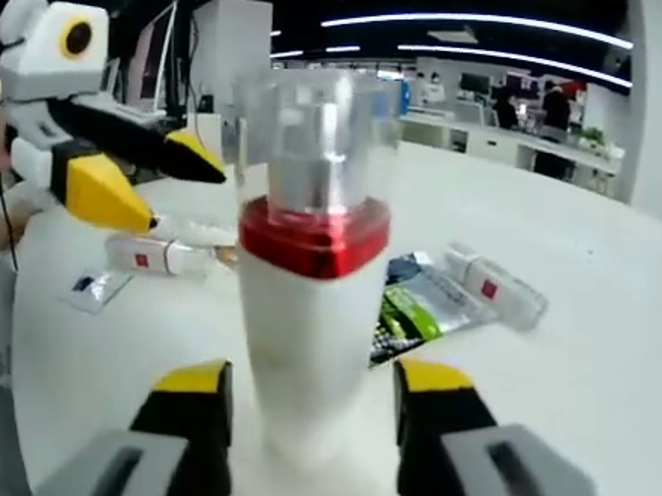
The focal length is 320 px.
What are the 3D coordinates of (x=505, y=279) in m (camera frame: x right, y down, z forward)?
(0.151, 0.030, 0.243)

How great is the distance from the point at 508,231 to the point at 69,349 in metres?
0.520

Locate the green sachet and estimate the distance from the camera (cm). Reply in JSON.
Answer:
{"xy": [415, 310], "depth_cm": 24.4}

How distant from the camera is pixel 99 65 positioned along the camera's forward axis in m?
0.145

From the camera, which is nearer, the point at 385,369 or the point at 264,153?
the point at 264,153

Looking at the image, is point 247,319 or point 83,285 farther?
point 83,285

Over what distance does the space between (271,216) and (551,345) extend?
0.250 meters

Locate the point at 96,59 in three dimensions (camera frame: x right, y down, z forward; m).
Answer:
(-0.157, -0.124, 0.138)

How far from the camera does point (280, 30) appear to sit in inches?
187.21

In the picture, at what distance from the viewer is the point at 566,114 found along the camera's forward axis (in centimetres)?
269.8

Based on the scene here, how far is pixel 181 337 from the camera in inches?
8.07

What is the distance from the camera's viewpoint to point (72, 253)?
0.924 ft

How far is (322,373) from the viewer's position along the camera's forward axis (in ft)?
0.306

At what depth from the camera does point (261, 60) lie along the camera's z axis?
4.141m

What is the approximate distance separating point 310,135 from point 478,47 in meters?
5.936

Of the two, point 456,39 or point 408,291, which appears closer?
point 408,291

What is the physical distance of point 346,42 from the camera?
4.809 meters

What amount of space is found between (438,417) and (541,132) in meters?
3.518
